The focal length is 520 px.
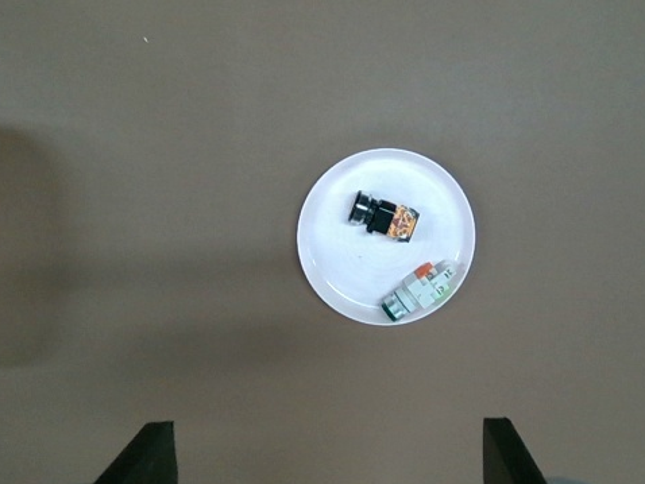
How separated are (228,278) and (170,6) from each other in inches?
11.19

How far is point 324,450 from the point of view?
585mm

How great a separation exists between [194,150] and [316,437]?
13.33 inches

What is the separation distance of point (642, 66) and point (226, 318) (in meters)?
0.52

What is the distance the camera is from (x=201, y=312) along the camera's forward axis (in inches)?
22.58

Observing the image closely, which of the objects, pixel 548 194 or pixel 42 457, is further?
pixel 42 457

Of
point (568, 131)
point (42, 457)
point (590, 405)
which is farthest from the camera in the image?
point (42, 457)

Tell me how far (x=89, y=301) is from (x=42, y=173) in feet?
0.47

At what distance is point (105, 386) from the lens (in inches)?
23.17

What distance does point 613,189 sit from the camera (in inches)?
20.98

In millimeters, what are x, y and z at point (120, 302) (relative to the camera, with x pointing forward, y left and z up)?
(577, 215, -65)

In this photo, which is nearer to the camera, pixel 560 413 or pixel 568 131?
pixel 568 131

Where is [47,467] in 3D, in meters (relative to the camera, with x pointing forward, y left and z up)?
(0.603, 0.304, -0.251)

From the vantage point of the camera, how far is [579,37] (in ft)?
1.70

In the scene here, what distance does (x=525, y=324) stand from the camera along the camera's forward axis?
0.56 m

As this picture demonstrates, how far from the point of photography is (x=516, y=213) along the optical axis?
54.2 centimetres

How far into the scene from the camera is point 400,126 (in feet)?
1.77

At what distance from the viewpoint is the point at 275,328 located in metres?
0.57

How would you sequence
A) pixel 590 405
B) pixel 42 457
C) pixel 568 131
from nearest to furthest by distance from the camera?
pixel 568 131 < pixel 590 405 < pixel 42 457

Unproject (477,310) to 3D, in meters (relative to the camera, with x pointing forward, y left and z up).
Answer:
(0.557, -0.168, -0.075)

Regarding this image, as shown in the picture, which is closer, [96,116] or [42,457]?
[96,116]

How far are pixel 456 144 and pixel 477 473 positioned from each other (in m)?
0.37

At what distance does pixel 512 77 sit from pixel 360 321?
29.9 centimetres
